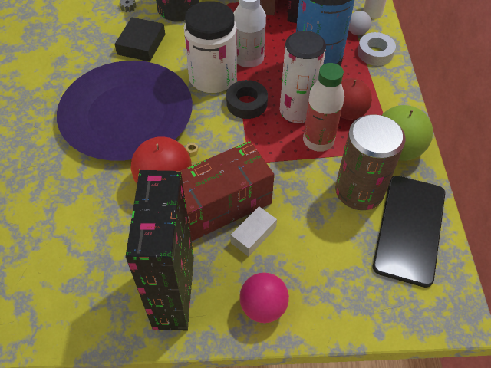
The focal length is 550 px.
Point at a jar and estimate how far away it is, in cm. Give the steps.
Pixel: (211, 46)
Endpoints: (186, 47), (236, 46)
Size in the image = sqrt((236 - 186)**2 + (47 - 46)**2) = 50 px
Real size ~ 7.1 cm
Distance from the camera = focal length * real size / size in the image = 550 * 7.1 / 50 = 78.1 cm
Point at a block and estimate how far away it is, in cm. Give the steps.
Pixel: (253, 231)
Endpoints: (237, 248), (269, 214)
Size in the image = sqrt((269 - 237)**2 + (248 - 214)**2) = 47 px
Real size ~ 5.9 cm
Distance from the camera = focal length * real size / size in the image = 550 * 5.9 / 47 = 69.0 cm
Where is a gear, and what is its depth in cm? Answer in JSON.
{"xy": [127, 5], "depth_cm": 94.6}
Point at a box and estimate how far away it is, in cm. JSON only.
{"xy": [161, 249], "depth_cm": 48.5}
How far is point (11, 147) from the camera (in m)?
0.783
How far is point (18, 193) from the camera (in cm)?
73.8
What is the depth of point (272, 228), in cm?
70.2
